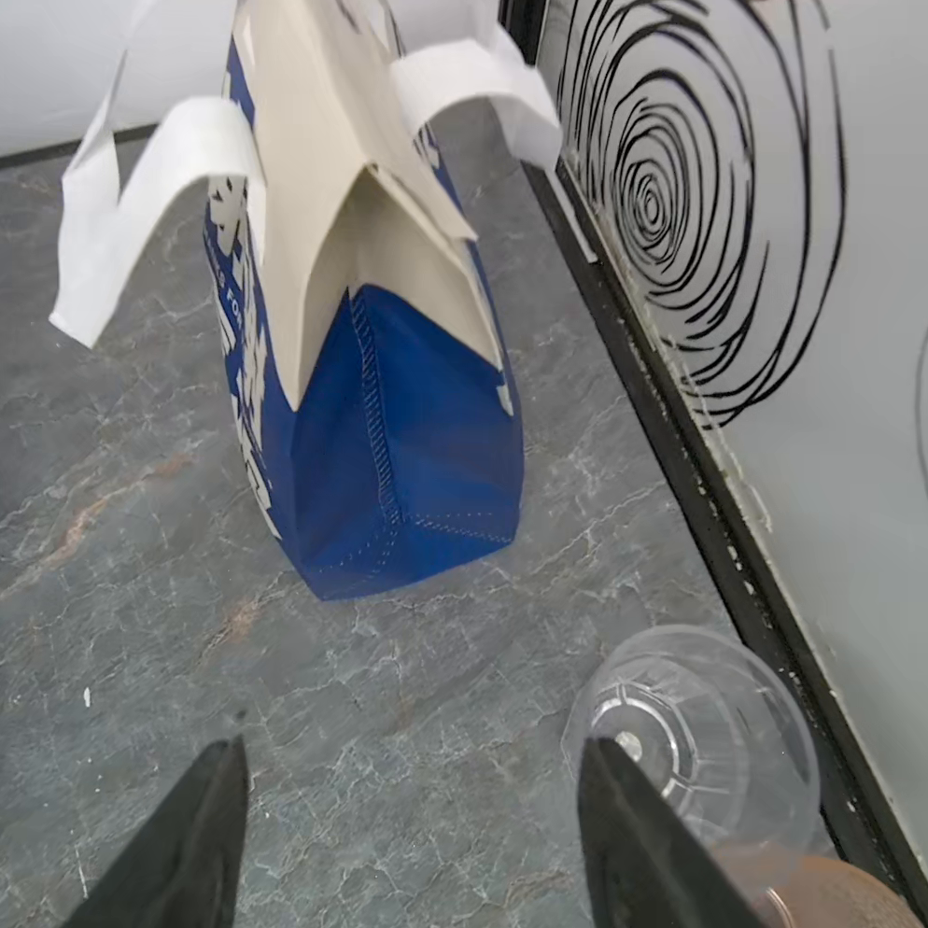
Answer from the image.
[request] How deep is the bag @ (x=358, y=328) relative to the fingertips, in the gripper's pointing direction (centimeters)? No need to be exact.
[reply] 14 centimeters
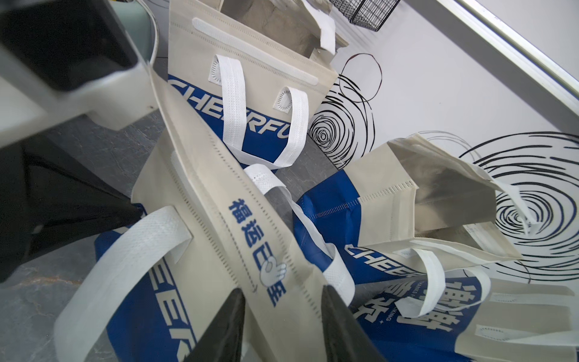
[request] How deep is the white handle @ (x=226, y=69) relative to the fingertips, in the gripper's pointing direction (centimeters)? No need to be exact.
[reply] 17 centimeters
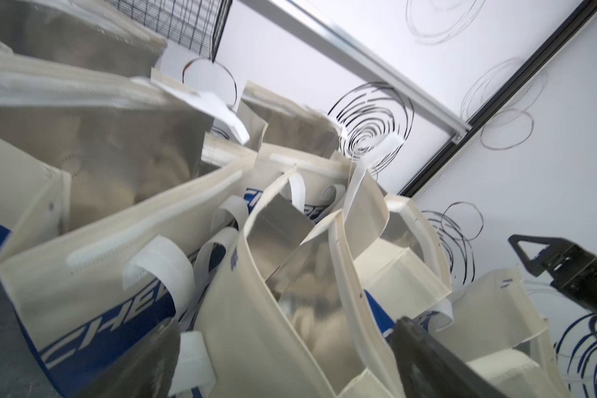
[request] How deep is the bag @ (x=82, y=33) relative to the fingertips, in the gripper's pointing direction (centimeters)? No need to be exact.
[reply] 23 centimeters
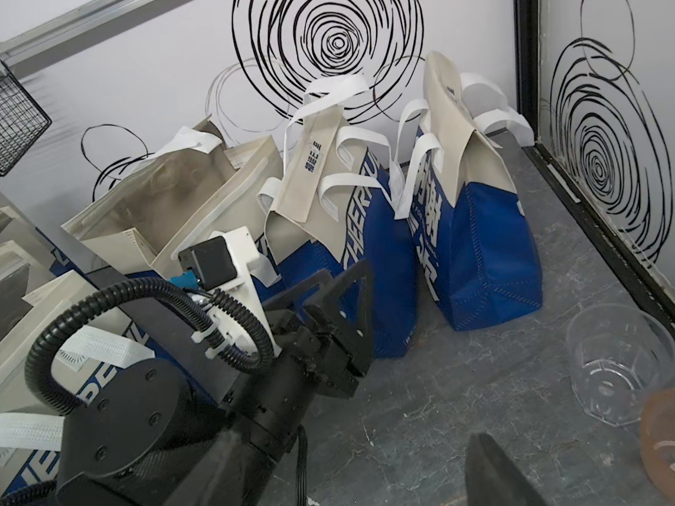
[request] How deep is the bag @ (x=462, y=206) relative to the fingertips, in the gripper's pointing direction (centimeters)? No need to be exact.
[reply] 30 centimeters
